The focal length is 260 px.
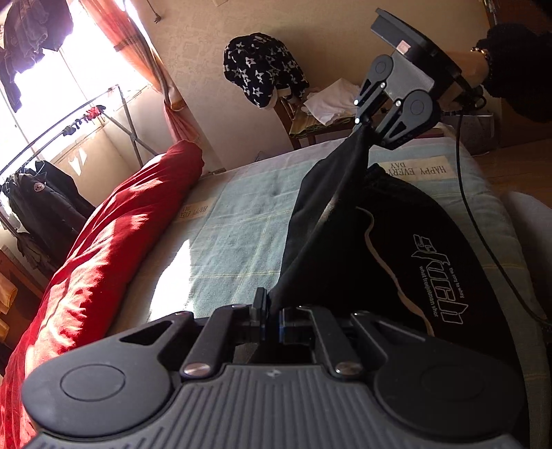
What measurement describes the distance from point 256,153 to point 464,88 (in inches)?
67.93

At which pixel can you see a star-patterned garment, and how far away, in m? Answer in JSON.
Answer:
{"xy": [262, 73], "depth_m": 0.966}

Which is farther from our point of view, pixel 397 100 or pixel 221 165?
pixel 221 165

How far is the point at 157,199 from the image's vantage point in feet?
2.409

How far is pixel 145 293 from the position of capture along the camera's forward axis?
1.724 feet

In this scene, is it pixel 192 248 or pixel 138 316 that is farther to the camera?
pixel 192 248

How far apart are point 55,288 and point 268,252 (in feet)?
2.443

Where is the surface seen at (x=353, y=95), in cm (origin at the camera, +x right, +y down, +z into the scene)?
(35.9, -62.1, 100.9)

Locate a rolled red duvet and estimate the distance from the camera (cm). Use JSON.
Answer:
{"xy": [104, 249], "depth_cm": 57.6}

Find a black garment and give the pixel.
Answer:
[397, 242]

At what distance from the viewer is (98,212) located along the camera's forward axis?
2.463 ft

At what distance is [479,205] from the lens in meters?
0.311

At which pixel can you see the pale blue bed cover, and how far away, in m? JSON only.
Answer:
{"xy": [235, 221], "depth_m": 0.581}

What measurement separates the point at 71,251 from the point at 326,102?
1216mm

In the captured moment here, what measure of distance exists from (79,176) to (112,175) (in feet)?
1.220

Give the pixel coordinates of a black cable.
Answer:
(483,242)

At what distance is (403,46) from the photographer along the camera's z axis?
156 mm

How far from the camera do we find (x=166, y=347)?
67 mm

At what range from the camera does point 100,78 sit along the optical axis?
5.333 ft

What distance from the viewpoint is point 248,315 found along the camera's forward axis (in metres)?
0.113

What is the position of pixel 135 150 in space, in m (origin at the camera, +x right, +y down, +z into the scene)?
(-1.332, -0.796, 2.139)

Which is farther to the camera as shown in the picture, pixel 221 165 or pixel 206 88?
pixel 221 165

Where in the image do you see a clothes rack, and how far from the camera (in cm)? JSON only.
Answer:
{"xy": [126, 112], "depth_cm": 179.7}
